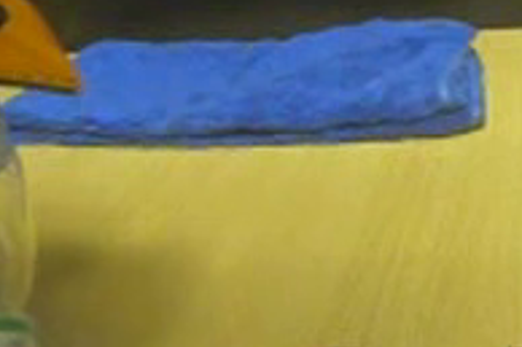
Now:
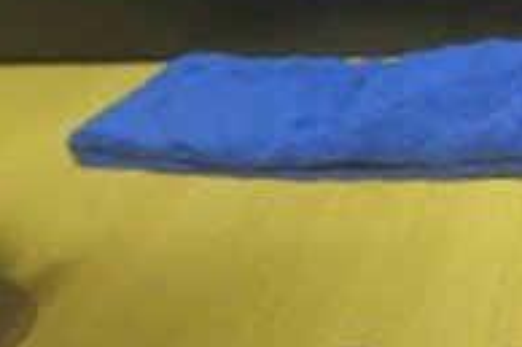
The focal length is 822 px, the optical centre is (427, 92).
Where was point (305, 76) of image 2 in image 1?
[199, 58]
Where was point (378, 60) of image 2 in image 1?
[265, 41]
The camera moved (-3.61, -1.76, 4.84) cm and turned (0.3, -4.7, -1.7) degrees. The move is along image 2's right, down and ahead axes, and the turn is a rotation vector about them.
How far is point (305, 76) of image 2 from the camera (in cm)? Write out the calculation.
In image 1: (199, 58)
Lens distortion: too large to triangulate
Estimated depth ≈ 56.5 cm
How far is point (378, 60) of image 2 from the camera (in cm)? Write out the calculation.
In image 1: (265, 41)
Lens distortion: too large to triangulate
Estimated depth ≈ 57.9 cm
